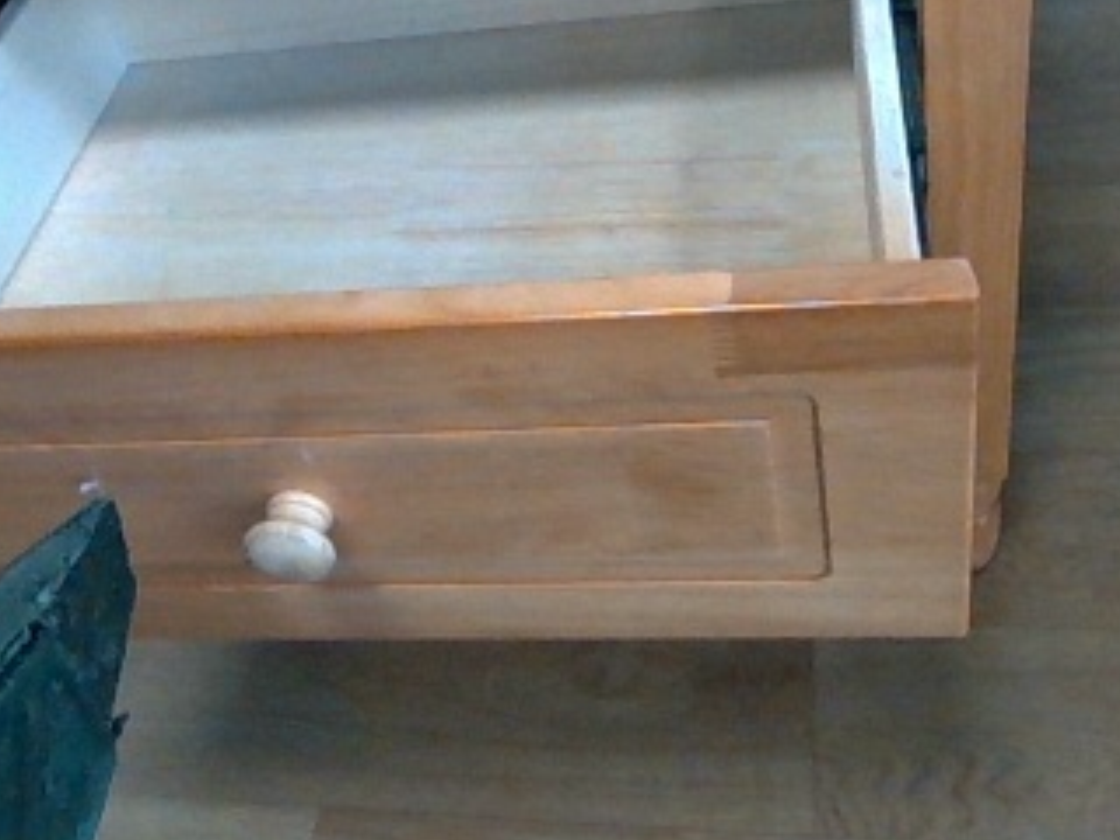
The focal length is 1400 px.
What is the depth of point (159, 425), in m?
0.38
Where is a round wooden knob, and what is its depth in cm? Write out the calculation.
Location: (292, 547)
Endpoints: (288, 491), (288, 579)
Apparent span = 579 − 491 = 88 px
Actual span ≈ 2.4 cm
Distance from the camera = focal length × actual span / apparent span = 1400 × 2.4 / 88 = 38.2 cm
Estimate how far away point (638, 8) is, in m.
0.60
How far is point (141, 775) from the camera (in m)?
0.71
